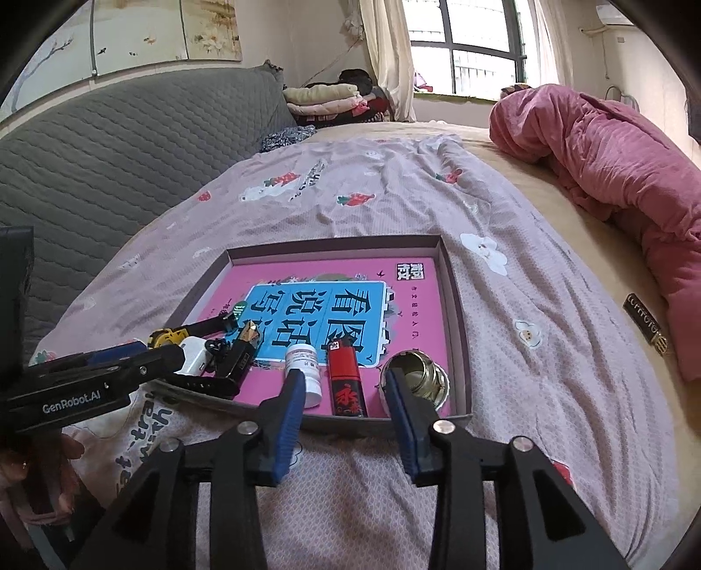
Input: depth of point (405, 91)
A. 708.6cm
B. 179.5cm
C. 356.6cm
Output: B.
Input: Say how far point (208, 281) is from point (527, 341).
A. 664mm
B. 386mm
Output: B.
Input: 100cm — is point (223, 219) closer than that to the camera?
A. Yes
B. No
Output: A.
